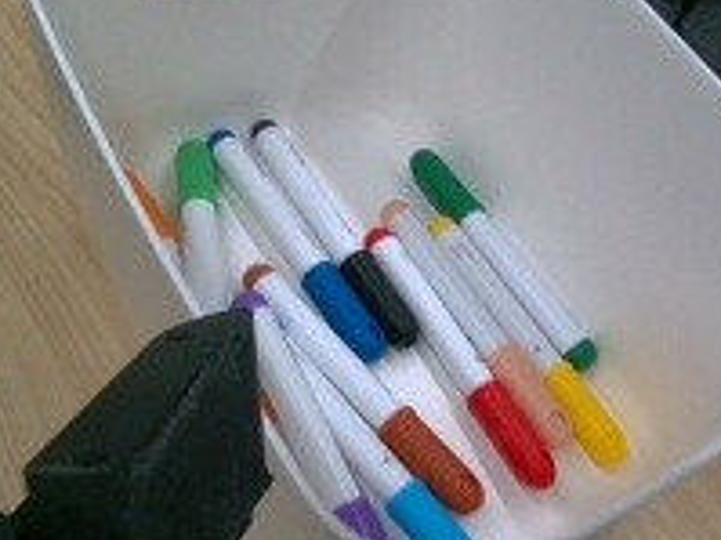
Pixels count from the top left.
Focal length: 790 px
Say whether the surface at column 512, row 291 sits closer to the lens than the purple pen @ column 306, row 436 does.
no
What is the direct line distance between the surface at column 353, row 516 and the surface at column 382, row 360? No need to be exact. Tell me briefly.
Approximately 3 inches.
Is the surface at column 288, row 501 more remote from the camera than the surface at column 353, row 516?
no
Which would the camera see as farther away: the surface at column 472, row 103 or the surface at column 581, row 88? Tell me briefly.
the surface at column 472, row 103
